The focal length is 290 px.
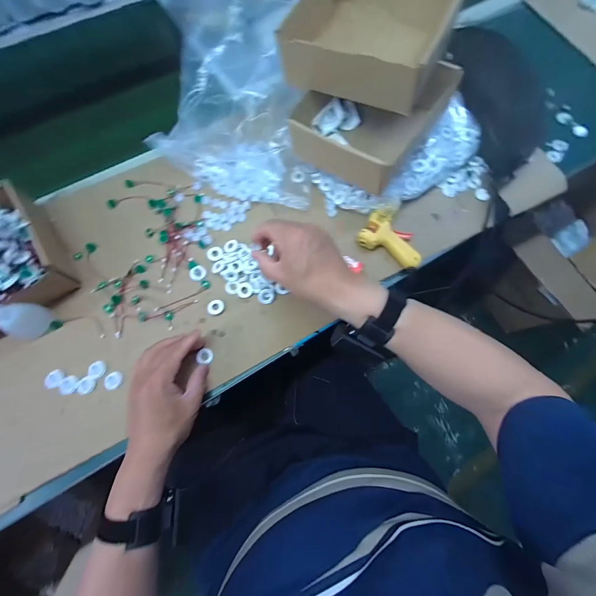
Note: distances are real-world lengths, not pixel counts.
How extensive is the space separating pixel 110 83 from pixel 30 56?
7.30 inches

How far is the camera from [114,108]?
826 mm

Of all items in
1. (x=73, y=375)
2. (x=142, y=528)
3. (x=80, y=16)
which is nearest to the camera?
(x=142, y=528)

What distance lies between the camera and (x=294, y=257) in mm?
338

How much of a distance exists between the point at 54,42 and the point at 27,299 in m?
0.660

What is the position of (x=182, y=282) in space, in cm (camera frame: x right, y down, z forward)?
(-18.3, -2.5, 46.4)

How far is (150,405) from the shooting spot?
34.4 cm

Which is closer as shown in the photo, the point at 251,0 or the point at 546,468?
the point at 546,468

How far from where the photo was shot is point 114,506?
331mm

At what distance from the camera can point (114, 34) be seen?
2.433ft

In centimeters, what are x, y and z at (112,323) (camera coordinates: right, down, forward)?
(-27.7, 3.8, 43.7)

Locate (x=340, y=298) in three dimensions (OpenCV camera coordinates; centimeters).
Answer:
(4.9, 0.1, 33.9)

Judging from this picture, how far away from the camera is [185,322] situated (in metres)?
0.451

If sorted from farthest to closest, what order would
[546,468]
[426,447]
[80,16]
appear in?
[426,447] → [80,16] → [546,468]

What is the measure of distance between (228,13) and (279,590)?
0.806m

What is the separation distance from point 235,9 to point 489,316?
3.947 feet

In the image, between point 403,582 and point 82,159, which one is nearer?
point 403,582

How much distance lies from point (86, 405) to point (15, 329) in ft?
1.105

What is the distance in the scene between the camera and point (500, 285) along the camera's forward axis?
1.083 m

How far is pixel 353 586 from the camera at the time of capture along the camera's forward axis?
0.271 meters

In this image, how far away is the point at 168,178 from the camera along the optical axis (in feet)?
1.772

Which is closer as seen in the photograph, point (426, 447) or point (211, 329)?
point (211, 329)
